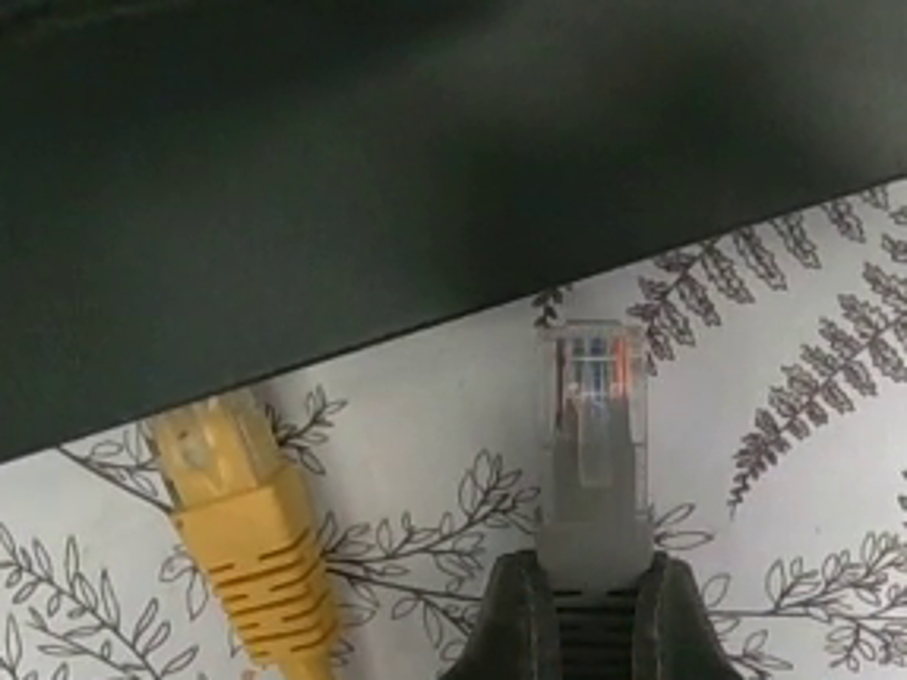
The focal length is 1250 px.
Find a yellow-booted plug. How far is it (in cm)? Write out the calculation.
Position in the image: (248, 520)
Edges: (222, 602), (324, 568)
Apparent size = √((324 − 222)² + (602 − 568)²) = 108 px
Physical size ≈ 1.2 cm
Depth = focal length × physical size / apparent size = 1250 × 1.2 / 108 = 13.9 cm
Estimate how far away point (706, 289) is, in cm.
14.7
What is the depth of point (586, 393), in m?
0.14
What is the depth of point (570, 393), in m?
0.14
